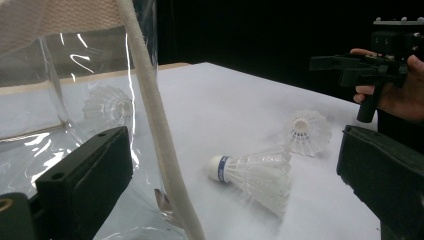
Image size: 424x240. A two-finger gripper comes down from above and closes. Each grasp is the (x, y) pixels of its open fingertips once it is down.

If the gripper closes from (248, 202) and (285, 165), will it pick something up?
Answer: Yes

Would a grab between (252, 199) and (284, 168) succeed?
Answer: Yes

